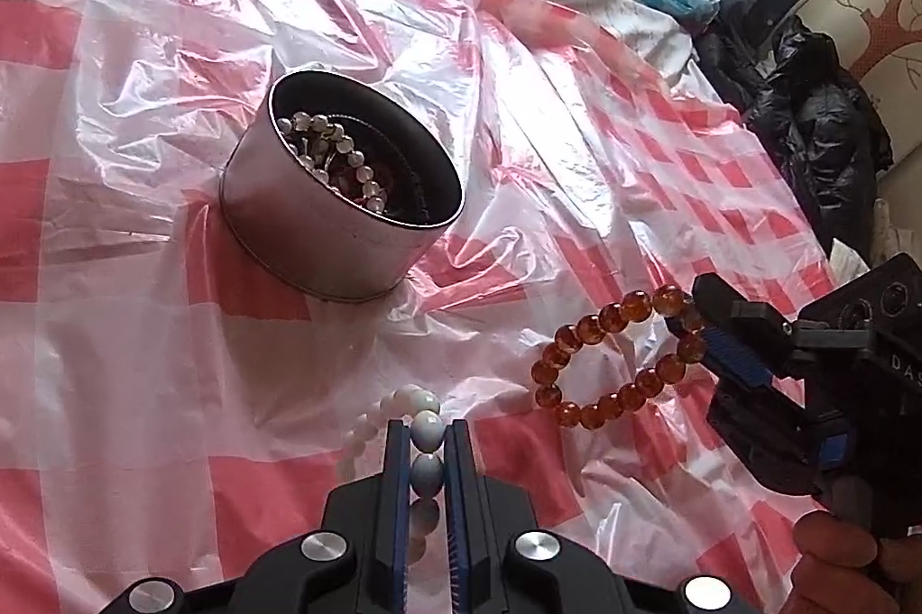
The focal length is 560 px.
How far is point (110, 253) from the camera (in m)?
0.17
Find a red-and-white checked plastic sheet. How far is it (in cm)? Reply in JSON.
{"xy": [4, 376], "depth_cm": 13.3}
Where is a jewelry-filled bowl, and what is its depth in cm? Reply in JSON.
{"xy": [304, 221], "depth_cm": 20.3}
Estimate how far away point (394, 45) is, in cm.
39.5
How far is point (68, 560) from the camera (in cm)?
11.8
